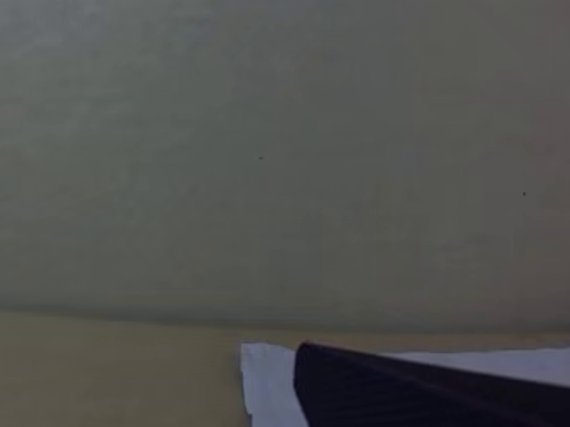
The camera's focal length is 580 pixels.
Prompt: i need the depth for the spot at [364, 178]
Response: The spot at [364, 178] sits about 0.584m away.

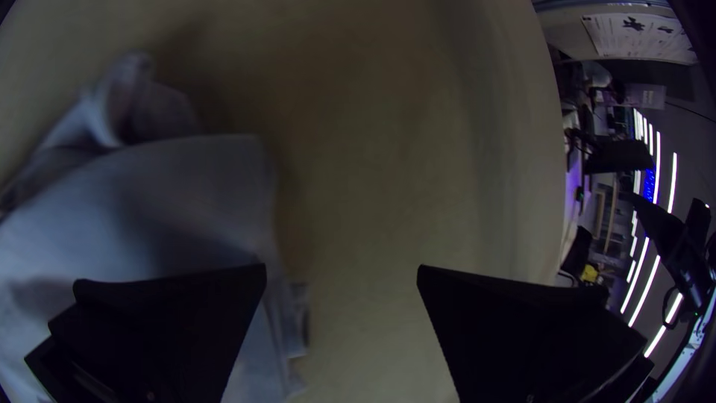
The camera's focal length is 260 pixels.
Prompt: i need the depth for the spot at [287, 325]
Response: The spot at [287, 325] sits about 0.159m away.

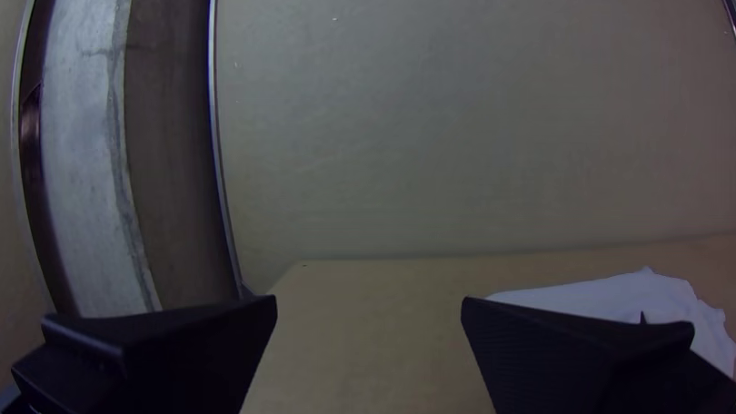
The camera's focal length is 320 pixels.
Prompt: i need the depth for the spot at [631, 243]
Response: The spot at [631, 243] sits about 0.477m away.

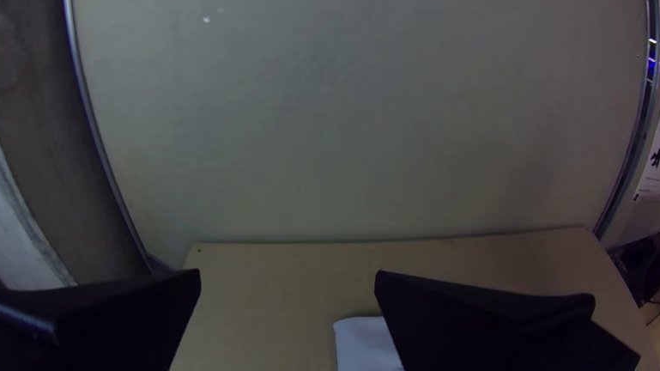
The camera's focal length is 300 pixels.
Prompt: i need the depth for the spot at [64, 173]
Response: The spot at [64, 173] sits about 0.403m away.

